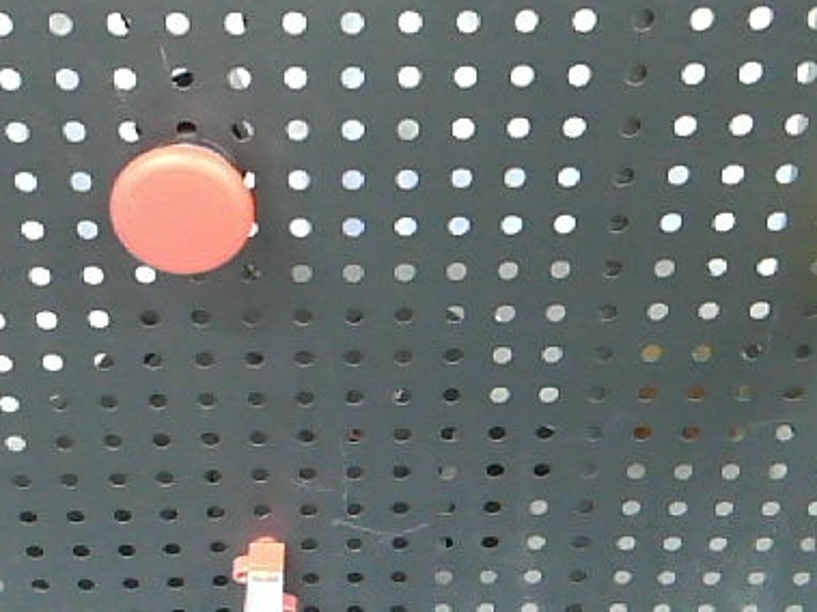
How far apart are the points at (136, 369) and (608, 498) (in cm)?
16.6
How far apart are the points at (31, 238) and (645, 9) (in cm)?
18.8
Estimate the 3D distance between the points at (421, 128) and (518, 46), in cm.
3.5
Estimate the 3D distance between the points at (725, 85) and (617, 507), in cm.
15.4
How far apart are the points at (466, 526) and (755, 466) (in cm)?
10.0
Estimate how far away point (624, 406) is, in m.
0.348
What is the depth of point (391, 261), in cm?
32.2
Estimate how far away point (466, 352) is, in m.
0.336
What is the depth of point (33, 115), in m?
0.298
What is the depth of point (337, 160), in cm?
30.6
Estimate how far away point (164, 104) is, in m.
0.298
